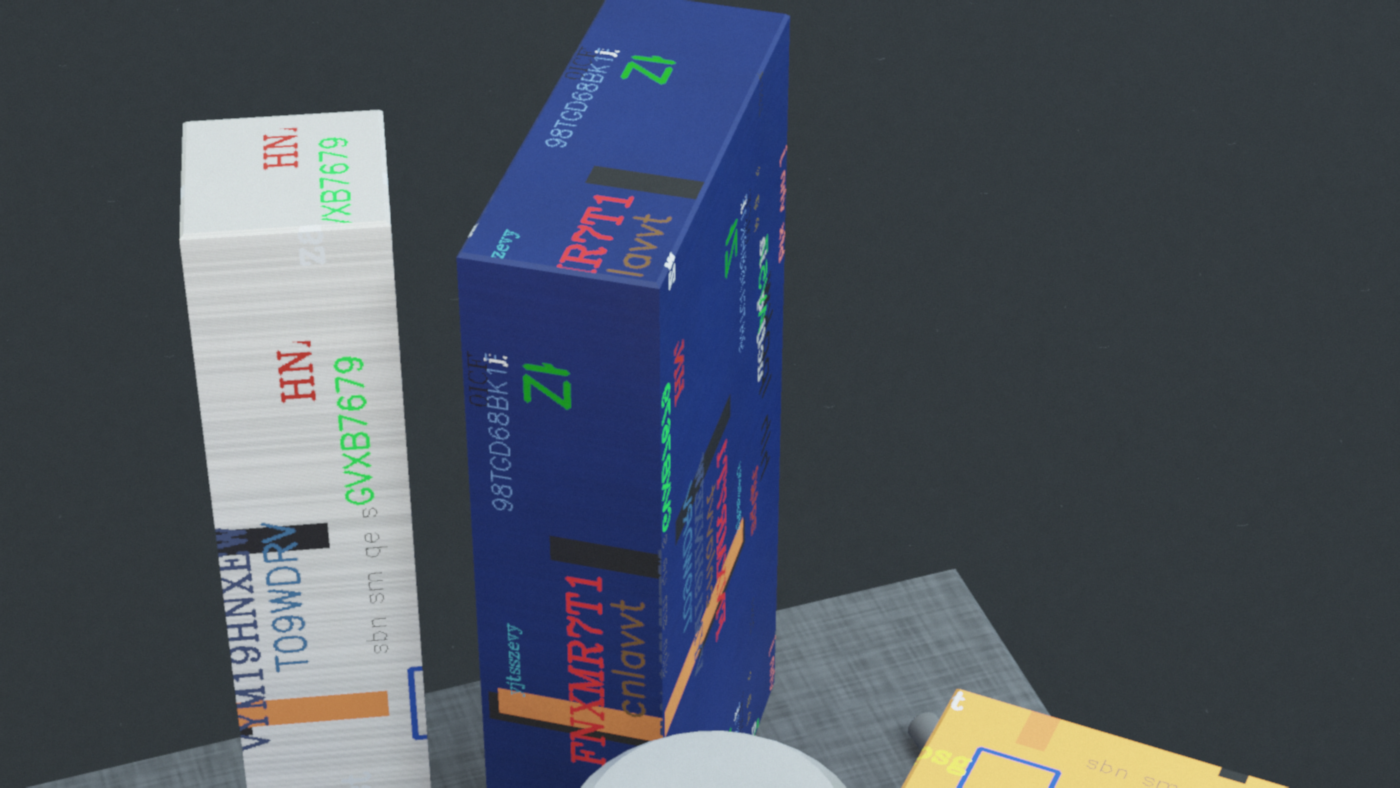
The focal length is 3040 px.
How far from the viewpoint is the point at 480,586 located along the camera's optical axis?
610 millimetres

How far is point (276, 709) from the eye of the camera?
63.7 cm

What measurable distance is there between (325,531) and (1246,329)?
1883mm

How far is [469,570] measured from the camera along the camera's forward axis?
2.183 meters

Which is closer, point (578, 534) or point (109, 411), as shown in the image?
point (578, 534)

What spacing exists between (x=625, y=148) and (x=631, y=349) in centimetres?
4.7

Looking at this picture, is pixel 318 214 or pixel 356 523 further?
pixel 356 523

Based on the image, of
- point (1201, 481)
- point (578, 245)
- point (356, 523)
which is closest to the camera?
point (578, 245)

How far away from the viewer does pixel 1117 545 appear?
2207mm

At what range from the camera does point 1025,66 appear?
2740 millimetres

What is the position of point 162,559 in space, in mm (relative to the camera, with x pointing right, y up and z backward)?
(-388, -120, -2192)

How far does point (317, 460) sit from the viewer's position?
1.963 feet

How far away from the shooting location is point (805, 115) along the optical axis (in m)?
2.673

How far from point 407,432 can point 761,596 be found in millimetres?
1620

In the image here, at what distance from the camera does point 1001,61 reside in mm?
2747

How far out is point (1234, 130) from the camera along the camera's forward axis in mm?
2655

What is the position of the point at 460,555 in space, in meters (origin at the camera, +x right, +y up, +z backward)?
(-0.173, -0.117, -2.197)

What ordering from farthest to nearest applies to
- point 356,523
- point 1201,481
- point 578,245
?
1. point 1201,481
2. point 356,523
3. point 578,245

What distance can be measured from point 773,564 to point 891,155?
6.316 ft

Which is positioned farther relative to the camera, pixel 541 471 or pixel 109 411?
pixel 109 411

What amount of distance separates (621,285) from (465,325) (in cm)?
3.4

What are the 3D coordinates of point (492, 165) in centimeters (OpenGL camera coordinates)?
(-17.8, 19.6, -260.8)

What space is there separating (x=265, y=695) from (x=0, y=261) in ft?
6.322
